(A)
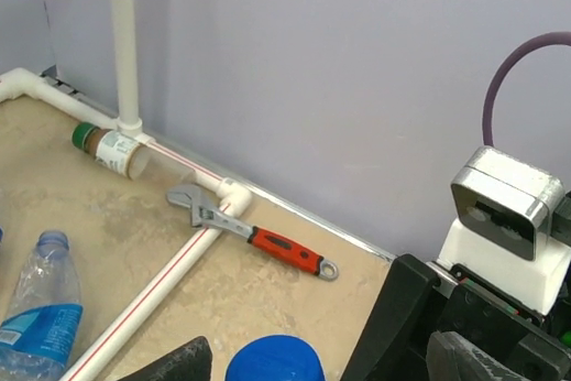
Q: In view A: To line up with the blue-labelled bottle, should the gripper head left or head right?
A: left
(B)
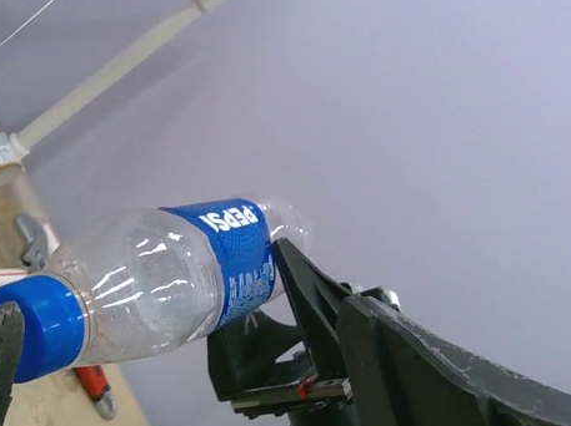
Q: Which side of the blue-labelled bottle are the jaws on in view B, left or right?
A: right
